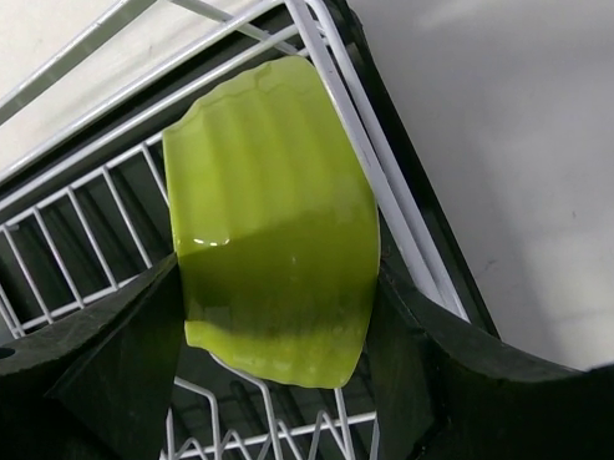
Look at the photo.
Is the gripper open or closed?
It is partly open, with its fingers spread around an object.
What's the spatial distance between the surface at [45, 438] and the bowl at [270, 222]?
About 7.1 centimeters.
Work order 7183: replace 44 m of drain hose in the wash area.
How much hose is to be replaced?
44 m
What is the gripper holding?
a glossy lime green bowl-like dish
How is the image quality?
slightly soft and grainy
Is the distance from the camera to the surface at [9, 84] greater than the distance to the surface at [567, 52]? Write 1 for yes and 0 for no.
1
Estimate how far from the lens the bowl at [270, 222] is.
About 12.4 centimeters.
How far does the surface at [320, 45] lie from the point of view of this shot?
About 11.0 centimeters.
